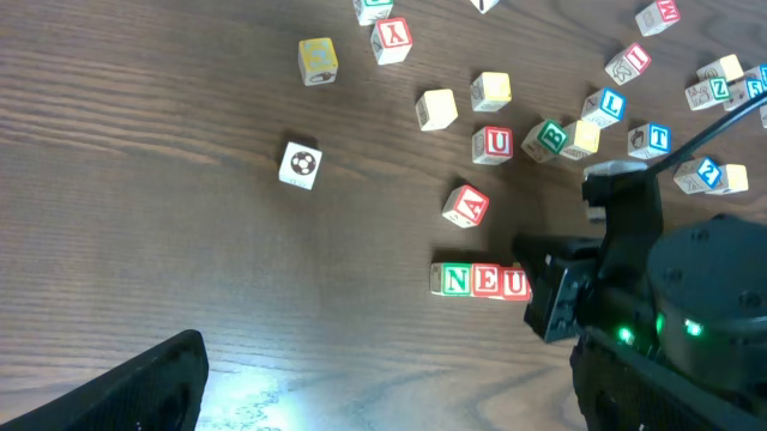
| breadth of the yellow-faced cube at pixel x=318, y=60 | 0.034 metres |
